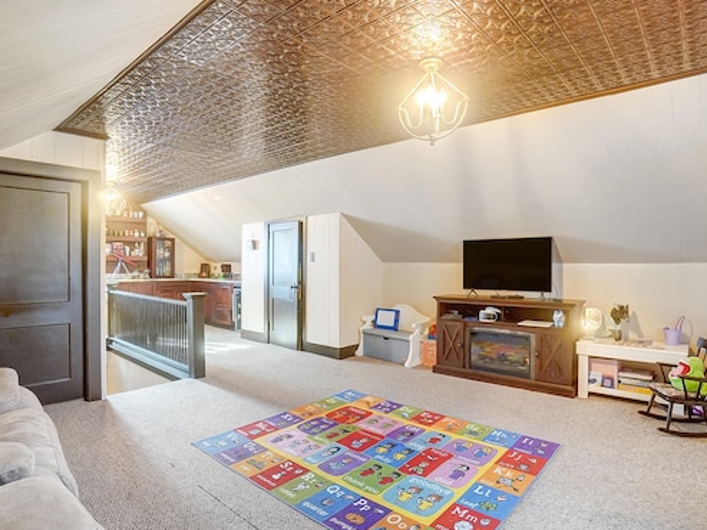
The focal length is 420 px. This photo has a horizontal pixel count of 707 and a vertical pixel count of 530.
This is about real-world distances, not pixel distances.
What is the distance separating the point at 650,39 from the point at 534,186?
1.87 meters

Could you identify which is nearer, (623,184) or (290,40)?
(290,40)

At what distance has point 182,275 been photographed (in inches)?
397

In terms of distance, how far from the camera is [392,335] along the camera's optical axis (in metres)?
5.61

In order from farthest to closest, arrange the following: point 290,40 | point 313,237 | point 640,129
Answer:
point 313,237
point 640,129
point 290,40

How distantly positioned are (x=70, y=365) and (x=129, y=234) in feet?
19.2

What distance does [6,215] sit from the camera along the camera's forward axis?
3.87 m

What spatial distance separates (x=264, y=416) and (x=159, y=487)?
3.89 ft

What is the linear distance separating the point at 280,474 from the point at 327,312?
3.36m

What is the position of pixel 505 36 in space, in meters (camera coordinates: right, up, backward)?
(0.84, 1.25, -2.25)

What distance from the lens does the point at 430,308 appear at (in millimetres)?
6030

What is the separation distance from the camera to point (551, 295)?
478 cm

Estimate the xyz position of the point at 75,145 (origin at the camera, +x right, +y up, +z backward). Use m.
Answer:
(-2.61, 1.13, -4.17)

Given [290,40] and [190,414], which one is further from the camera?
[190,414]

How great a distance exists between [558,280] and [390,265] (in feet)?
8.27

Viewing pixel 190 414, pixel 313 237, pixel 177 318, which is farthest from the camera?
pixel 313 237

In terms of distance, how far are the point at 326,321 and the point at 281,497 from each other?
361 cm

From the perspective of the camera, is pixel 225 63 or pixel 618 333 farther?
pixel 618 333

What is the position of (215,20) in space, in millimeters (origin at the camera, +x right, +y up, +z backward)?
(-692, 1242, -2204)

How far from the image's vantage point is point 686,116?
2.86 metres

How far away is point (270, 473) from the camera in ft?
8.80

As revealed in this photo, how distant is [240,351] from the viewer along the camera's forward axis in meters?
6.36

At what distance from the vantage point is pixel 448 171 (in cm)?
429
